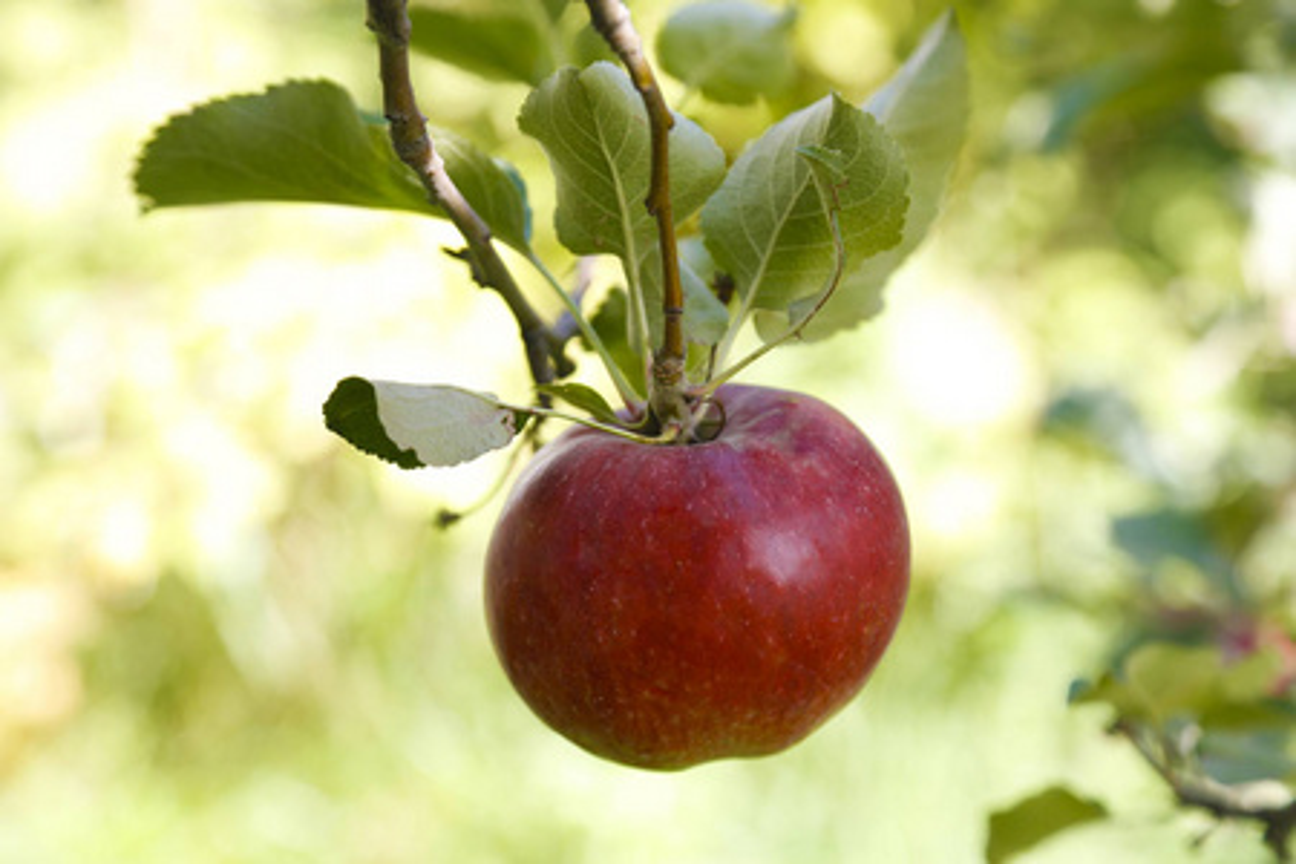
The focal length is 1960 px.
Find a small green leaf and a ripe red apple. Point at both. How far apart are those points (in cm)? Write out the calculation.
Small green leaf: at (312, 159), depth ≈ 35.9 cm
Ripe red apple: at (701, 583), depth ≈ 34.0 cm
Difference in the image plane ≈ 10.4 cm
Depth difference = 35.9 - 34.0 = 1.9 cm
Distance = √(difference in the image plane² + depth difference²) = √(10.4² + 1.9²) = 10.6 cm
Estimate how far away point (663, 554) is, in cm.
34.0
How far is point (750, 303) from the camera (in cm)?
35.8
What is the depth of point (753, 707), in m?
0.353
